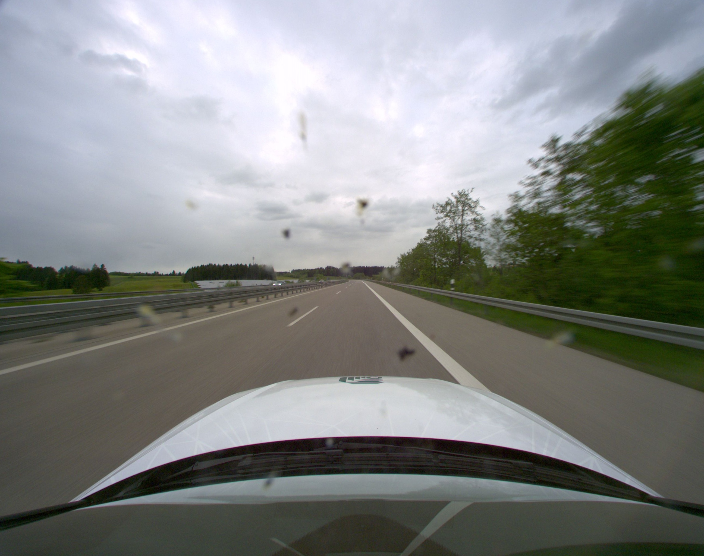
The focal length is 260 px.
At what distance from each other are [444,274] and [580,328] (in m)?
32.4

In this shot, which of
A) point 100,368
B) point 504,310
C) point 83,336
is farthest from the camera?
point 504,310

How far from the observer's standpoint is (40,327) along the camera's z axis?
19.2ft

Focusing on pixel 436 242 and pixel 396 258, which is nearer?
pixel 436 242

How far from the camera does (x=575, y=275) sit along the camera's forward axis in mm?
13668

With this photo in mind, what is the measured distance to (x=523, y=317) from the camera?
383 inches

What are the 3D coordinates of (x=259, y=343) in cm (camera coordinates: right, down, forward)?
(-234, 158, 632)

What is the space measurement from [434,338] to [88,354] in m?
7.62

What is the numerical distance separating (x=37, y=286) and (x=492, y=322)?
38820 millimetres

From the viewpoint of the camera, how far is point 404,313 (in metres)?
11.1

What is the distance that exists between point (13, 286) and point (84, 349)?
30.2 metres

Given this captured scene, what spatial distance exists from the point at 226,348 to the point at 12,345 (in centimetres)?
601

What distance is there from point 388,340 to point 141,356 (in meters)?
5.23

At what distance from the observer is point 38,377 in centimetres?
417

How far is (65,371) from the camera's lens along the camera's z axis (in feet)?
14.8

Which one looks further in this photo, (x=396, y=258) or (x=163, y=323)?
(x=396, y=258)

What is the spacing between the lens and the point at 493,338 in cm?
653

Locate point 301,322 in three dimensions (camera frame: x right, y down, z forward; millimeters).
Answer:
(-1921, 1601, 9167)

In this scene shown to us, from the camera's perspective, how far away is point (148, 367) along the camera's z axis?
4600 mm

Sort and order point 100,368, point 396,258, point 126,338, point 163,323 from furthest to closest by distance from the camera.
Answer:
1. point 396,258
2. point 163,323
3. point 126,338
4. point 100,368

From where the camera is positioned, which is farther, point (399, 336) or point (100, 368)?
point (399, 336)

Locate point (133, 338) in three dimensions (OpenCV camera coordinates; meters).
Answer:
(-5.90, 1.61, 6.94)

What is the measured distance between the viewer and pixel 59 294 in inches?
771
